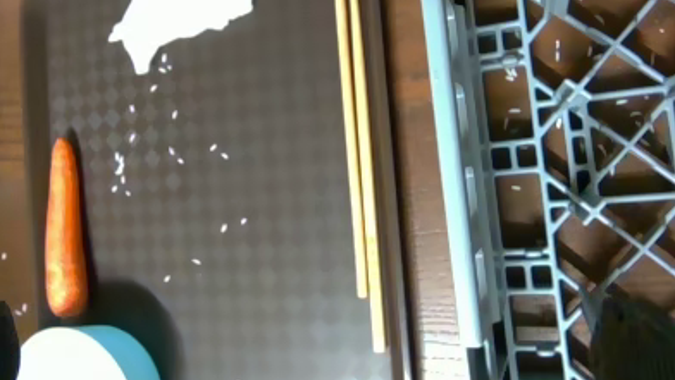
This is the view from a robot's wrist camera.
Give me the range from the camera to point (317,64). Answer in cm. 36.4 cm
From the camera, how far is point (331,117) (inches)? 14.3 in
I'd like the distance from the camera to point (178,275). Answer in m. 0.409 m
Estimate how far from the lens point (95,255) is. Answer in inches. 17.1 in
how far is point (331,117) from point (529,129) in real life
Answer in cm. 12.1 cm
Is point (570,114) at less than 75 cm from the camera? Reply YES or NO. YES
